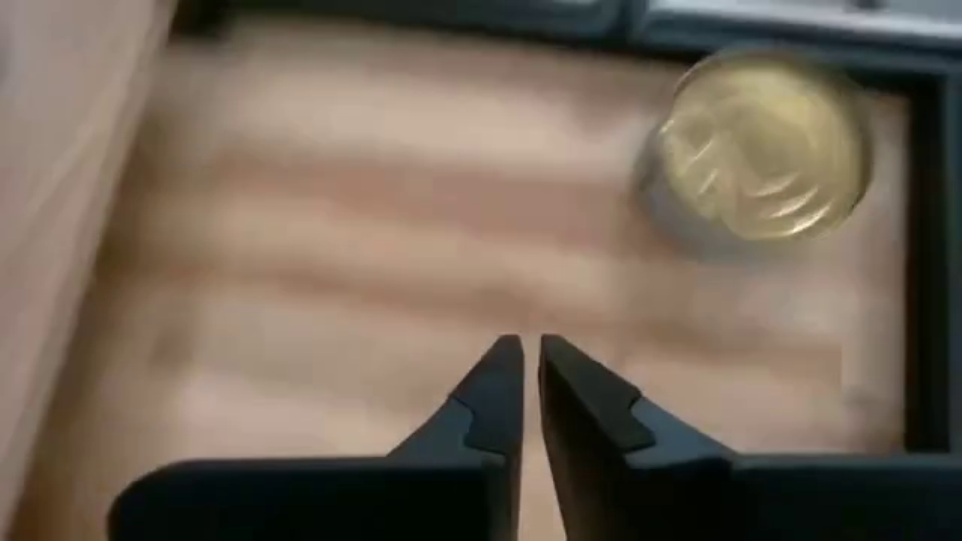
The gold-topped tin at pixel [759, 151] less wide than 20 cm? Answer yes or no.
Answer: yes
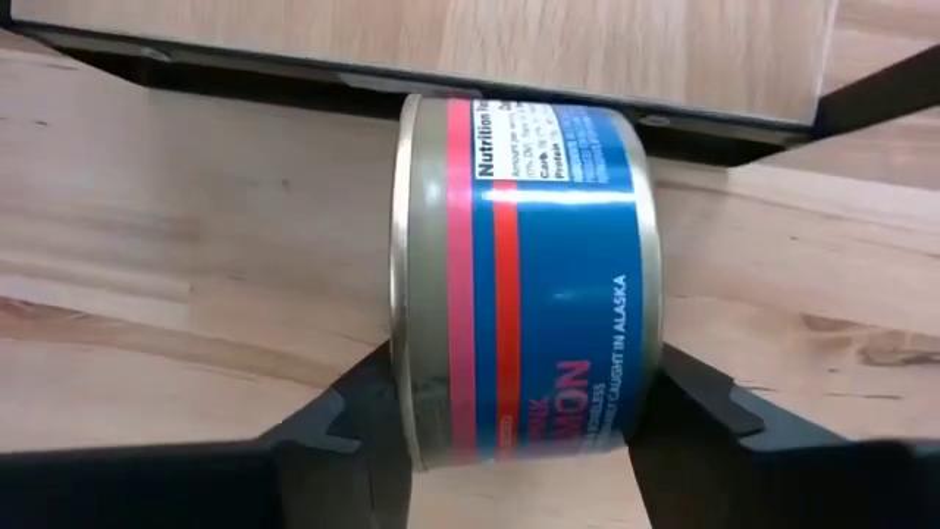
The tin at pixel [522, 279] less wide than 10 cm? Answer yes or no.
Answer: yes
